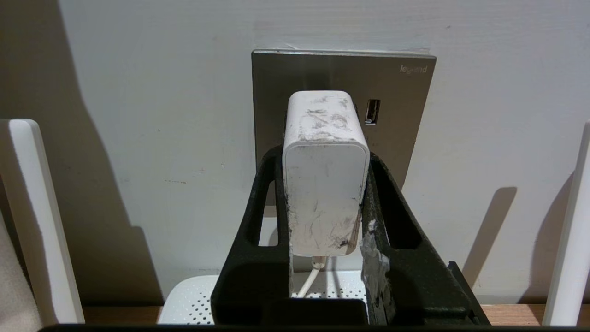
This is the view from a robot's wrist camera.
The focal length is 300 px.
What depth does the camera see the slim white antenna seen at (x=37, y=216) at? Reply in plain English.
The slim white antenna seen at (x=37, y=216) sits about 11.0 cm away.
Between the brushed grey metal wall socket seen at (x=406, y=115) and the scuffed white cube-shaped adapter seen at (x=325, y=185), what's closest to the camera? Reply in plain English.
The scuffed white cube-shaped adapter is closest.
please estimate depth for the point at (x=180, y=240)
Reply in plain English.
About 20.2 cm from the camera.
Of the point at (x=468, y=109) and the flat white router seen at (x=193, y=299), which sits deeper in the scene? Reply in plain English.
The flat white router seen at (x=193, y=299) sits farther back.
